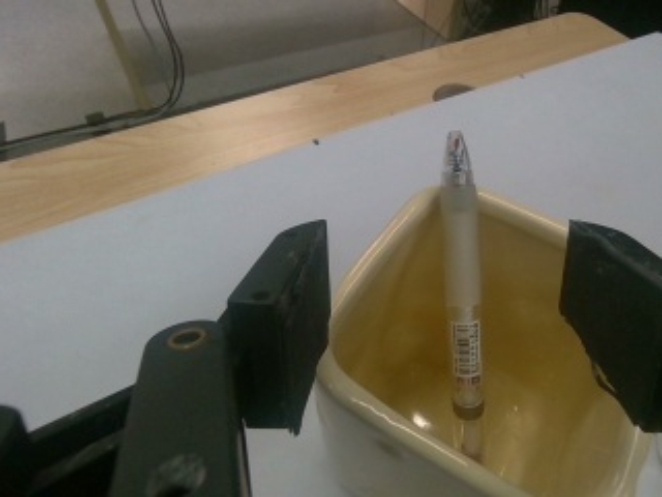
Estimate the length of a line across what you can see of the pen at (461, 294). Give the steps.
Real size ≈ 1.0 cm
Edges: (445, 295), (478, 294)
Size in pixels = √((478 − 445)² + (295 − 294)²) = 33 px
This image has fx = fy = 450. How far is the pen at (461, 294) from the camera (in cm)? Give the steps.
Distance from the camera = focal length × real size ÷ size in pixels = 450 × 1.0 ÷ 33 = 13.6 cm
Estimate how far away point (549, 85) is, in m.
0.40
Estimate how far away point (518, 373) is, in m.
0.19
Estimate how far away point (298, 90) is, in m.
0.40
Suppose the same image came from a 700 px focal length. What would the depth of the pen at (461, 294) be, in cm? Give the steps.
Distance from the camera = focal length × real size ÷ size in pixels = 700 × 1.0 ÷ 33 = 21.2 cm
